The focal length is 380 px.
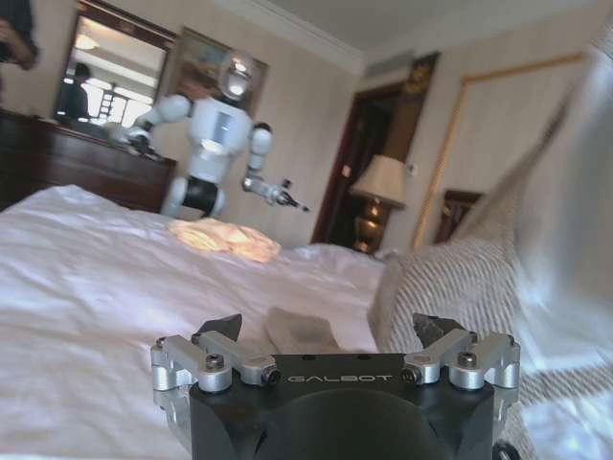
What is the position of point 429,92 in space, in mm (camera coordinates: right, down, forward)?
(944, -1112, 2934)

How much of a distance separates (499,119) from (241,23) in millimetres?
2421

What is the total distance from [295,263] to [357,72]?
3.10 meters

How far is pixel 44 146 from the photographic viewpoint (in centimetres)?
256.8

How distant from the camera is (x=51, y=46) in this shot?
2824 mm

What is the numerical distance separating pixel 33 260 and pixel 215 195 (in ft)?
4.36

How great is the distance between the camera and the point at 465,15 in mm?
2734

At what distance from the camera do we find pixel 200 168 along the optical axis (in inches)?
70.94

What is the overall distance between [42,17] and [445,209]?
3.28 metres

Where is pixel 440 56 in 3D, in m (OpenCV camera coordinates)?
(1.024, -1.393, 2.921)

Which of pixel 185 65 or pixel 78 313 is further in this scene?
pixel 185 65

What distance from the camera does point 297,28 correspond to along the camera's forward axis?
3627 millimetres

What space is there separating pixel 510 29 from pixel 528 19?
0.12m

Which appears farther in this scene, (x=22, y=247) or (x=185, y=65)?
(x=185, y=65)

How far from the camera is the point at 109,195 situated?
279.0cm

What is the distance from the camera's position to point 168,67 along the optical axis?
3178 mm

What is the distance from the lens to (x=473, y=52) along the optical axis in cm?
262.8

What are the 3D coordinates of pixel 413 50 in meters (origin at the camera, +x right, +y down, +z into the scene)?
(0.904, -1.595, 3.241)

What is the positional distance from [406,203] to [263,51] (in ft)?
6.59

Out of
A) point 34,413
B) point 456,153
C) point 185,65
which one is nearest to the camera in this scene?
point 34,413

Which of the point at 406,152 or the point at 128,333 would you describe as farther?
the point at 406,152

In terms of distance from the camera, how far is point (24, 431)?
285 mm

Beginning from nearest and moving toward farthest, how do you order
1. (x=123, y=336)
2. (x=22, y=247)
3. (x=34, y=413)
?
(x=34, y=413), (x=123, y=336), (x=22, y=247)
